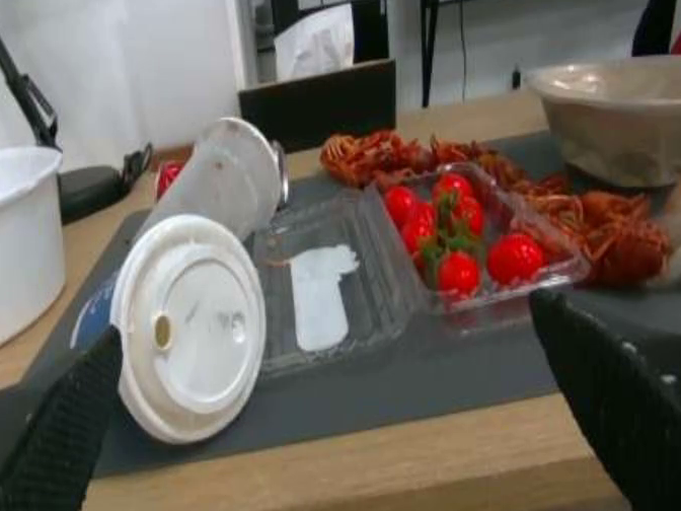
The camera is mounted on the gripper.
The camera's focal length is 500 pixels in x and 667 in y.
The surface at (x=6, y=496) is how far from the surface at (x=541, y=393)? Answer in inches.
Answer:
9 inches.
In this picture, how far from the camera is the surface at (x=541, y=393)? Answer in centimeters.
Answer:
25 centimeters.
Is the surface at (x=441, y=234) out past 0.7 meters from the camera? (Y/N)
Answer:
N.
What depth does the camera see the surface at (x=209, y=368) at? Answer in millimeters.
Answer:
237 millimeters.
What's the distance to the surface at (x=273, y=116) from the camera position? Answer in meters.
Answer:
0.70 meters.
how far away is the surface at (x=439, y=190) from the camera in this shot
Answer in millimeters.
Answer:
427 millimeters.
